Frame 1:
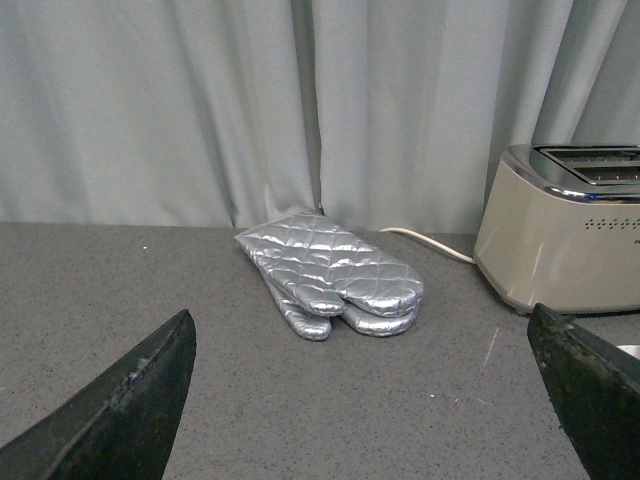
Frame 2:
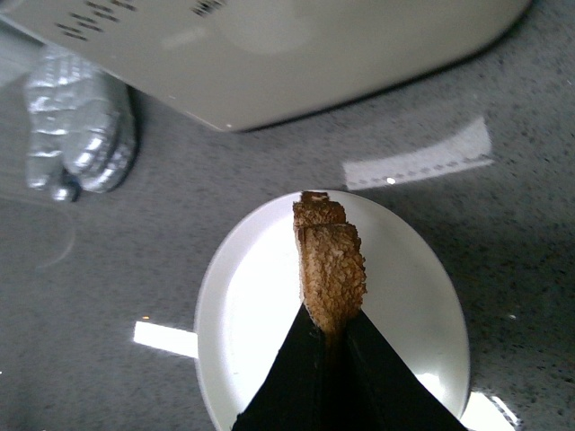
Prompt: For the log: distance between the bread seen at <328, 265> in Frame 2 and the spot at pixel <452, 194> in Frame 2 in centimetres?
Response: 15.1cm

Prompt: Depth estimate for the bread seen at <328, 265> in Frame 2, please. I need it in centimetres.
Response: 8.4cm

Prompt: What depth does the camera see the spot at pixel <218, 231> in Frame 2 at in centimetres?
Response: 30.2cm

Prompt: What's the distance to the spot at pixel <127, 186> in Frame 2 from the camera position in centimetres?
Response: 39.0cm

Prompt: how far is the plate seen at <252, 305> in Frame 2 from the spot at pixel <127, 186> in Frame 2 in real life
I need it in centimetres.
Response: 22.0cm

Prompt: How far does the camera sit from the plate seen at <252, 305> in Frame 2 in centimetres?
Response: 26.3cm

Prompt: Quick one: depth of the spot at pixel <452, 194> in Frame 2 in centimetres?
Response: 20.6cm

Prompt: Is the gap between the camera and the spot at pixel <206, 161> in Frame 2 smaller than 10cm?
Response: no

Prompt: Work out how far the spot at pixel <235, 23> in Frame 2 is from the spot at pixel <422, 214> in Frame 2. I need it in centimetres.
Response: 14.5cm

